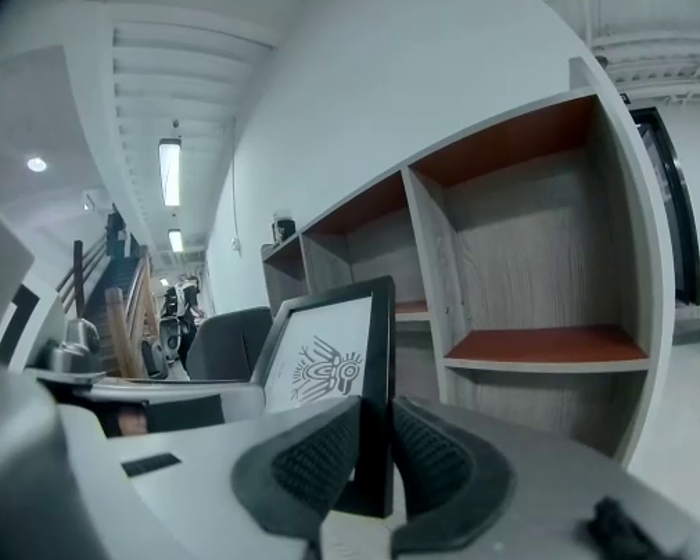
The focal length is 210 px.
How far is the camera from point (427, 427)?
6.6 cm

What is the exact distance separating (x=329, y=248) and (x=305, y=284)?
0.968 feet

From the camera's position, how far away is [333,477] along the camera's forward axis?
0.228 feet

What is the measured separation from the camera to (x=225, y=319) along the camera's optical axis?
0.714 metres

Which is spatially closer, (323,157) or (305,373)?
(305,373)

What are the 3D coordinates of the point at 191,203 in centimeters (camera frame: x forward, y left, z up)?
(280.1, 242.5, 119.1)

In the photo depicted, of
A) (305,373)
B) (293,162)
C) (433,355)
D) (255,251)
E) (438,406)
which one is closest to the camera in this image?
(438,406)

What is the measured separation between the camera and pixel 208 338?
670mm

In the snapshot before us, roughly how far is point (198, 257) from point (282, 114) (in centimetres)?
450.3

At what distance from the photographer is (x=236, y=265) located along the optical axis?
1.787 metres

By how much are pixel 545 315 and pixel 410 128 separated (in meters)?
0.440

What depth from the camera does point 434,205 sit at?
0.298m

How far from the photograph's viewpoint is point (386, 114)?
1.399ft

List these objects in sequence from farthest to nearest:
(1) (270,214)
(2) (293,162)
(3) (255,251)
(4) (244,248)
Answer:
(4) (244,248)
(3) (255,251)
(1) (270,214)
(2) (293,162)

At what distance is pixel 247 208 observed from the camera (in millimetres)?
1342

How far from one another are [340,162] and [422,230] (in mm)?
423

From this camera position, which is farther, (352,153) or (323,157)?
(323,157)

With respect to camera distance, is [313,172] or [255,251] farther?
[255,251]

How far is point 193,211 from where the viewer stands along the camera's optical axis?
3.007m

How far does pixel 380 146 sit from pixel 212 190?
3.127 m

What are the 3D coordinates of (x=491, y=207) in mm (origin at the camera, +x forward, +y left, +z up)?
(290, -228, 124)

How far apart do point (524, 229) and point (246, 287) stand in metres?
1.740

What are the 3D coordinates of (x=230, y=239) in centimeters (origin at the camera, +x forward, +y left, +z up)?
(188.0, 113.0, 39.4)
